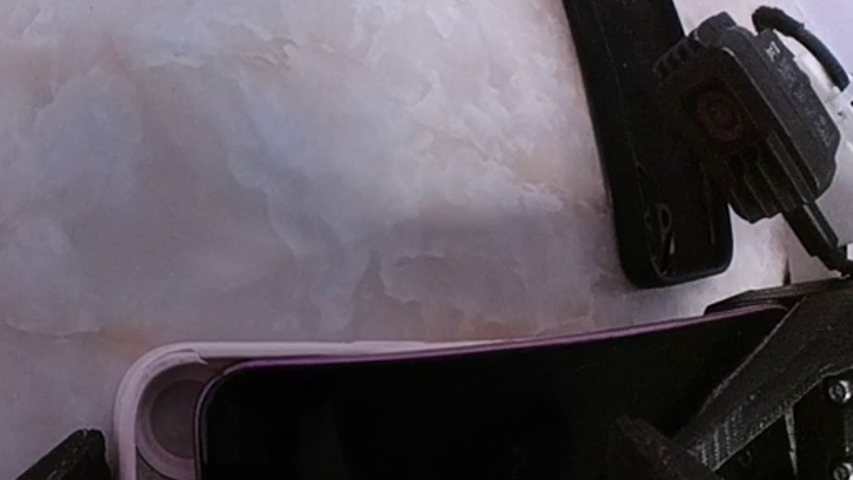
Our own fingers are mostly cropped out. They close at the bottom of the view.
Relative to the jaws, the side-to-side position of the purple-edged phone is 16 millimeters right.
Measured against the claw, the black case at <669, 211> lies right.
